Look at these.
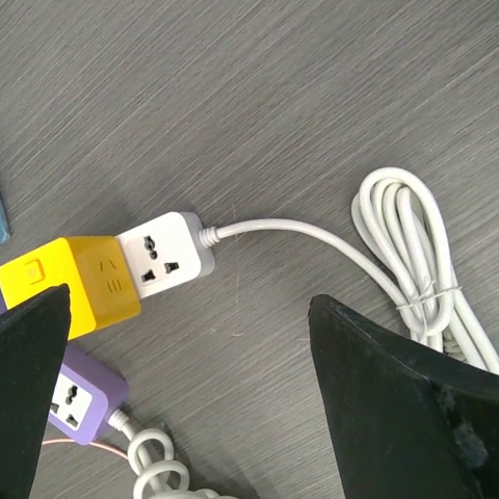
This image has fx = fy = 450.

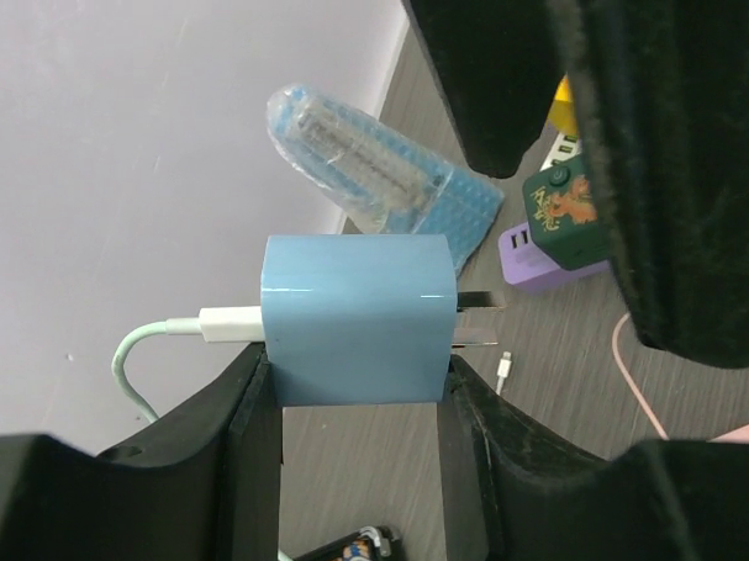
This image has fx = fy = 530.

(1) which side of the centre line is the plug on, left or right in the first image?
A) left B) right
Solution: A) left
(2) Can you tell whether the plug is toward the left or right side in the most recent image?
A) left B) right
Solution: B) right
